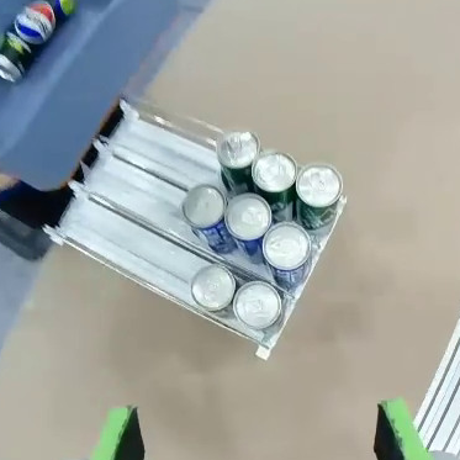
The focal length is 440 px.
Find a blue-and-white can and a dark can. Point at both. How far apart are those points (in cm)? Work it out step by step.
Blue-and-white can: at (248, 217), depth ≈ 48.2 cm
Dark can: at (15, 53), depth ≈ 39.1 cm
Offset in the image plane ≈ 30.9 cm
Depth offset = 48.2 - 39.1 = 9.1 cm
Straight-line distance = √(offset in the image plane² + depth offset²) = √(30.9² + 9.1²) = 32.2 cm
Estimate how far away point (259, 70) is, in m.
0.67
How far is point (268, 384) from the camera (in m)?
0.59
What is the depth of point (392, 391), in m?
0.57
